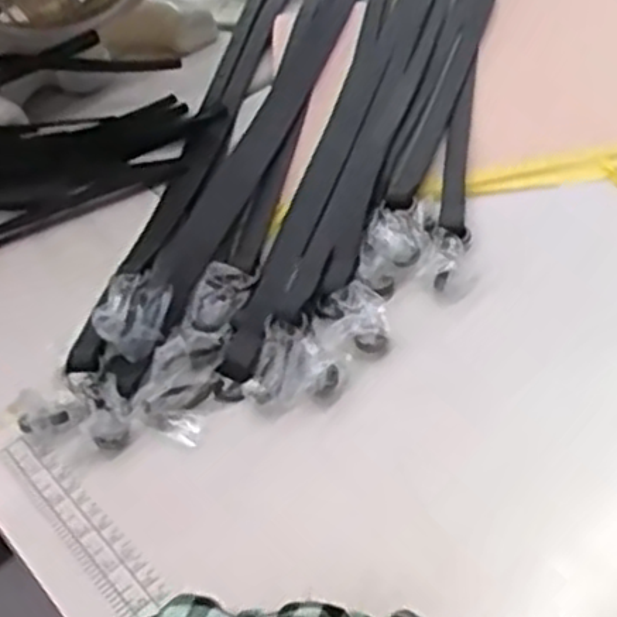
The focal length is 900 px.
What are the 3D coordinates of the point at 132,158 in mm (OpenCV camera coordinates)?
(-123, -107, 648)

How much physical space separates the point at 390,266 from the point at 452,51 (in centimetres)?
23.5

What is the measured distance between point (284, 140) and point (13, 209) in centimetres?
18.7

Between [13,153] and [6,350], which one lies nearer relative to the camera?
[6,350]

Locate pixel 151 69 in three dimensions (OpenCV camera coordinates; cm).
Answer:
(-12.2, -18.9, 72.0)

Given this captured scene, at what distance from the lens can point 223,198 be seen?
1.927 feet

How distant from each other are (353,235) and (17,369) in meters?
0.203

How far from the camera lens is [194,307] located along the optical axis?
51.1 centimetres

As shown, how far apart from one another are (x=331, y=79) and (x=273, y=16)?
0.417 ft

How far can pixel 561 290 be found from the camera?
0.507 meters

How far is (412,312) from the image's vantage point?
0.499 meters

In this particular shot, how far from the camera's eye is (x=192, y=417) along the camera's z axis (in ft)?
1.554

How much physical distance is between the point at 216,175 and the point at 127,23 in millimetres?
189

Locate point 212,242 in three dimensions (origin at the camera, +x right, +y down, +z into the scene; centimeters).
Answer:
(-5.7, -4.1, 55.3)

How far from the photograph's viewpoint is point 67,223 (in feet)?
1.997

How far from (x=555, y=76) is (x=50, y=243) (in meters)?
0.360

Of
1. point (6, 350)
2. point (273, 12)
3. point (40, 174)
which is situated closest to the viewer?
point (6, 350)

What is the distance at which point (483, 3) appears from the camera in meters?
0.715

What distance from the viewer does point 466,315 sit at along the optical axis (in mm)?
500

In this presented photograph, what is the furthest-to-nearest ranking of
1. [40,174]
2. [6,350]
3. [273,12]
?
[273,12], [40,174], [6,350]

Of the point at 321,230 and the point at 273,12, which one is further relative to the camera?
the point at 273,12

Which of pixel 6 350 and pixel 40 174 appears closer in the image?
pixel 6 350

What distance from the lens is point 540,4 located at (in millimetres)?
687
